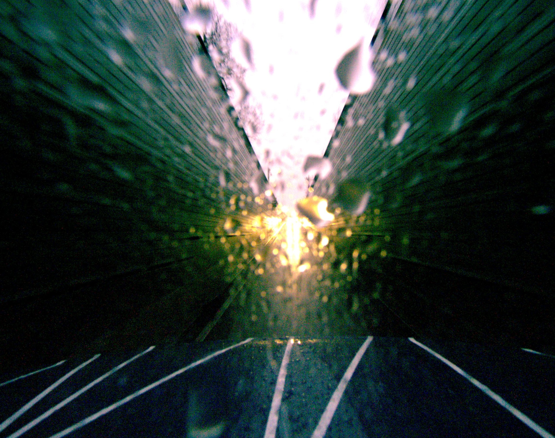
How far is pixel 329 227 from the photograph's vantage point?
14.4m

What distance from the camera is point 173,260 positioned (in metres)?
5.11

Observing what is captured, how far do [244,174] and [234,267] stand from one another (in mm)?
5921

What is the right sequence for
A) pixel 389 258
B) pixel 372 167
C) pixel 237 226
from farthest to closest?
pixel 237 226, pixel 372 167, pixel 389 258

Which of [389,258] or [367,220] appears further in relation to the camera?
[367,220]

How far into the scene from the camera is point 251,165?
14.5 metres

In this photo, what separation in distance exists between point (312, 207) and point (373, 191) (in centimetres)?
2023

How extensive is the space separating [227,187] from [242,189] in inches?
96.6

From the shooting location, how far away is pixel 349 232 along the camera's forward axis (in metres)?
9.26

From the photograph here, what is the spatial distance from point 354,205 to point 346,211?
49.3 inches

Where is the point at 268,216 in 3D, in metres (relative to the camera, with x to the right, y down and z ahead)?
(-0.91, -0.29, 24.84)

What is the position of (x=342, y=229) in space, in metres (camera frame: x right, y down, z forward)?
(3.04, 0.48, 10.77)

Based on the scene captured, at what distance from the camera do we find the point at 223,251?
869 cm

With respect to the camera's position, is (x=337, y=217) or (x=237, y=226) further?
(x=337, y=217)

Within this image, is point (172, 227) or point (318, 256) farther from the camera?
point (318, 256)

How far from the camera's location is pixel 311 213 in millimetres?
28513

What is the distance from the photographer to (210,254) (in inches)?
284

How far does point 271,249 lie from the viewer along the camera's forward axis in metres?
12.3

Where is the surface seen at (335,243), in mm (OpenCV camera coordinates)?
(3202, 1371, 12719)

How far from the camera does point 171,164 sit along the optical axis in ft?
16.6

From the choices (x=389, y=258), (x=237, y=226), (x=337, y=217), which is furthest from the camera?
(x=337, y=217)

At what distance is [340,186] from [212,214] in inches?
248

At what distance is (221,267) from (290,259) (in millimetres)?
2634
